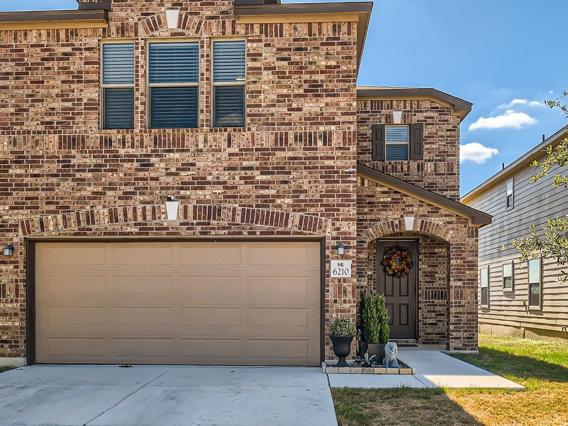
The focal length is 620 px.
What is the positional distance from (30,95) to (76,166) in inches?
56.8

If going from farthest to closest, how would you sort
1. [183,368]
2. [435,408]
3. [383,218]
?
1. [383,218]
2. [183,368]
3. [435,408]

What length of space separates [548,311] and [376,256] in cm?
635

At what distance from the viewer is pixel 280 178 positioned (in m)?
9.72

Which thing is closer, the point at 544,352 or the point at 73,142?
the point at 73,142

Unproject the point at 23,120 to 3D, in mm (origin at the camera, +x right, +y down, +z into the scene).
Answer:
(-4265, -1510, 10055)

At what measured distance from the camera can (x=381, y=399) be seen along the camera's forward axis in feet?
24.2

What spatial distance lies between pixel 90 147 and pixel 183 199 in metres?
1.75

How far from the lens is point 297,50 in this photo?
9.84 m

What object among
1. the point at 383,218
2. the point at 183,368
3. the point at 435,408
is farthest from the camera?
the point at 383,218

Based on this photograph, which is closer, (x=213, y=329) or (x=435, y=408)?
(x=435, y=408)

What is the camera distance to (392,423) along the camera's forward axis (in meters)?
6.26

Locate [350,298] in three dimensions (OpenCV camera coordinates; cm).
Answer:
(102, 132, 957)

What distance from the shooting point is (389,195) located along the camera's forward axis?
12.2 m

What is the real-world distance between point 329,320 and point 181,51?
4.93 meters

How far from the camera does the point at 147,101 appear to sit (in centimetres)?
999

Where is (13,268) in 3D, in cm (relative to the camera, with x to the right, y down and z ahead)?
(-436, 90, 997)

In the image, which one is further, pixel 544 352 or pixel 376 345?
pixel 544 352

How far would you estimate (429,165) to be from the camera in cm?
1376

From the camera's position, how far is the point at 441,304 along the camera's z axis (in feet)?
42.1

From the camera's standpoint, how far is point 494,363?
10721 millimetres

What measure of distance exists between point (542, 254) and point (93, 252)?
7.06 meters

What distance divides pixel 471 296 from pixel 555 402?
4.82m
